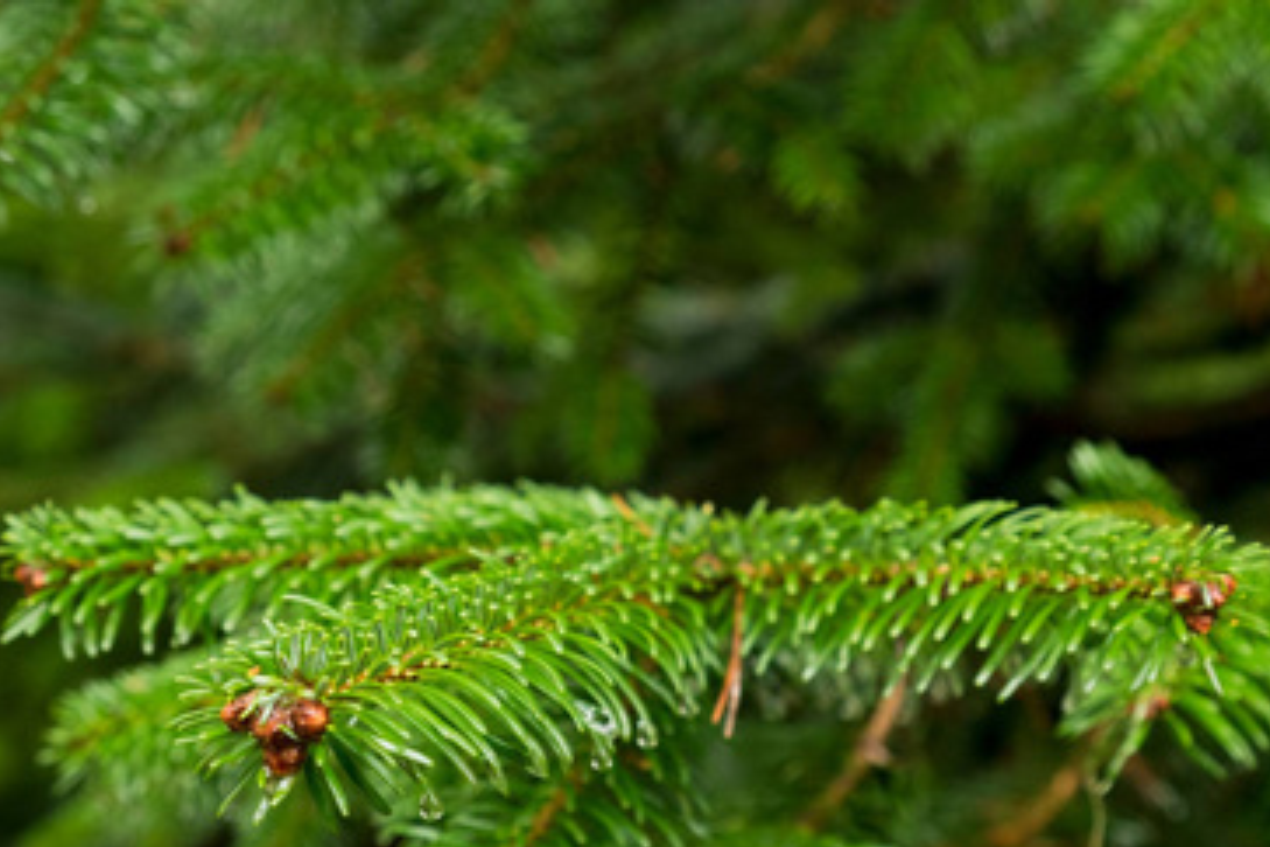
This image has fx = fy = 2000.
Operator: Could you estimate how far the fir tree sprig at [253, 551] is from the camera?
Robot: 37.4 centimeters
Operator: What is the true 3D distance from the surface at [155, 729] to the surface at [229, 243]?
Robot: 13.6 centimeters
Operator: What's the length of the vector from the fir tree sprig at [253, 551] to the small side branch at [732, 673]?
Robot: 9.3 centimeters
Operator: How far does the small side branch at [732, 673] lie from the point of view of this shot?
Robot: 37.3 centimeters
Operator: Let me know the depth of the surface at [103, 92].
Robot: 44.5 centimeters
